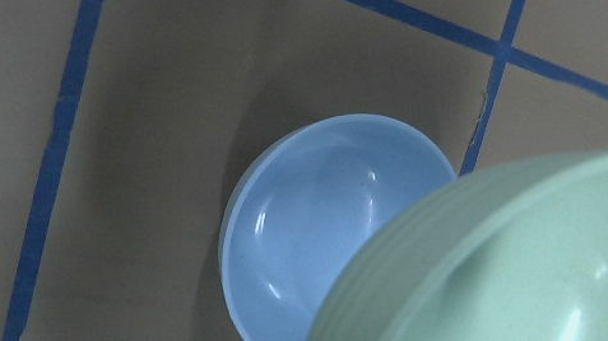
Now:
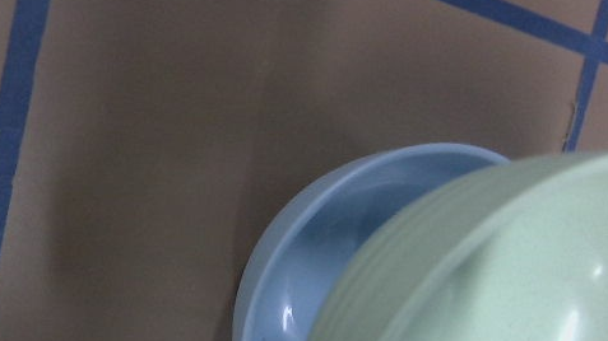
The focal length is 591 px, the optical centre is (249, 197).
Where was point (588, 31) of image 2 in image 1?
[497, 38]
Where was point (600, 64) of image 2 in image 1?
[507, 64]
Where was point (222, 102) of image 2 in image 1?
[218, 83]
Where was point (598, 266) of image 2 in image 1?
moved
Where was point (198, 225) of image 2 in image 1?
[198, 172]
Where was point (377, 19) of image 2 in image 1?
[333, 27]
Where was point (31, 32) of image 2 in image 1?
[87, 30]
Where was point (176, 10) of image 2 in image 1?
[187, 17]
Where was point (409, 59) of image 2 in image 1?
[357, 56]
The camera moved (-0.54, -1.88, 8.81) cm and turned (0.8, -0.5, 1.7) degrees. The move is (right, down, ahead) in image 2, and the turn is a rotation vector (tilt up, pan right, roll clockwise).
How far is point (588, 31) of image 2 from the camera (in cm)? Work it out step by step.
Same point in image 1: (497, 38)
Lens distortion: small
With the camera's turn undone = (497, 38) rotated by (-0.8, 0.5, -1.7) degrees = (497, 39)
Parallax in x = 497 - 588 = -91 px
Pixels from centre = 497 - 249 = 248 px
Depth = (focal length * move right - pixels from centre * move ahead) / parallax = (591 * (-0.54) - 248 * 8.81) / (-91) = (-319.14 - 2184.88) / (-91) = -2504.02 / (-91) = 27.5 cm
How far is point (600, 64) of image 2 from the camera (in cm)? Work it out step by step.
Same point in image 1: (507, 64)
Lens distortion: small
With the camera's turn undone = (507, 64) rotated by (-0.8, 0.5, -1.7) degrees = (508, 64)
Parallax in x = 508 - 600 = -92 px
Pixels from centre = 508 - 249 = 259 px
Depth = (focal length * move right - pixels from centre * move ahead) / parallax = (591 * (-0.54) - 259 * 8.81) / (-92) = (-319.14 - 2281.79) / (-92) = -2600.93 / (-92) = 28.3 cm
